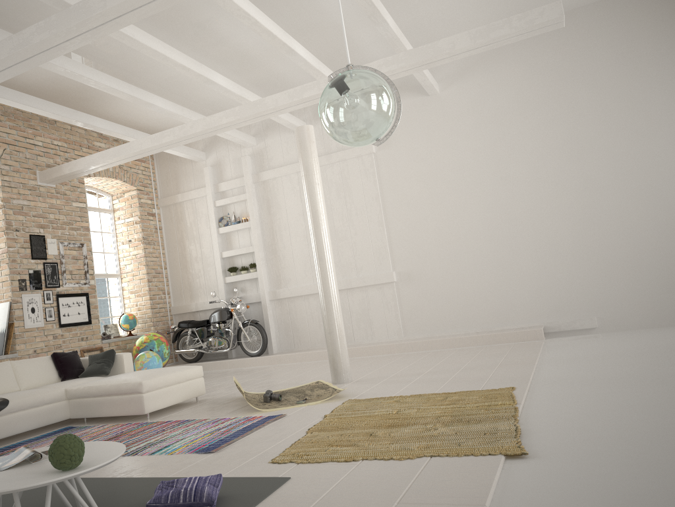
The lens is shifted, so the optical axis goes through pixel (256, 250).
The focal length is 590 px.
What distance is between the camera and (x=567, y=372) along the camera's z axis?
5582 mm

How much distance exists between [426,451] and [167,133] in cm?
606

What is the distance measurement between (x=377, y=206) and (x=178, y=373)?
5.05m

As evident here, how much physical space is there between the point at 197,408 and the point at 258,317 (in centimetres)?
476

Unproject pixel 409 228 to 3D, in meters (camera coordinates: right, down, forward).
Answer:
(2.56, -0.36, 9.84)

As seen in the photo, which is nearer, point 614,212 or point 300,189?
point 614,212

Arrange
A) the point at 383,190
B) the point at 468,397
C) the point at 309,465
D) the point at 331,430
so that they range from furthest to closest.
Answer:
the point at 383,190
the point at 468,397
the point at 331,430
the point at 309,465

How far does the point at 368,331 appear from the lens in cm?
1009

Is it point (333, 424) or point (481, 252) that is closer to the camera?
point (333, 424)

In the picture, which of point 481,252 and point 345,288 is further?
point 345,288

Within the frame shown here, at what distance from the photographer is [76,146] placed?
10371 mm

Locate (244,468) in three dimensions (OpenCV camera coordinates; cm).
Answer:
(-8, 134, 363)

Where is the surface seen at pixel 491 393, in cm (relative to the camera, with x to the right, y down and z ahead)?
(197, 120, 494)

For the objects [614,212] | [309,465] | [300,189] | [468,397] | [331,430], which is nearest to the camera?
[309,465]

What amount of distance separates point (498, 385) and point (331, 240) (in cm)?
544

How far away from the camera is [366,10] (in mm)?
6570

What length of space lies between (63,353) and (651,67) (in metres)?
8.99

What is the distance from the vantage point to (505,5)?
330 inches

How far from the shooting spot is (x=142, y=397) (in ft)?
19.8

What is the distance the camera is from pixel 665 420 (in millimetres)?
3482

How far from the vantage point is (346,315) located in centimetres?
1029

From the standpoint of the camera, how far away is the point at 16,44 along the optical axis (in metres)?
5.19

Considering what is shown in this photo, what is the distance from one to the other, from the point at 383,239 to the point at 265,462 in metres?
6.83
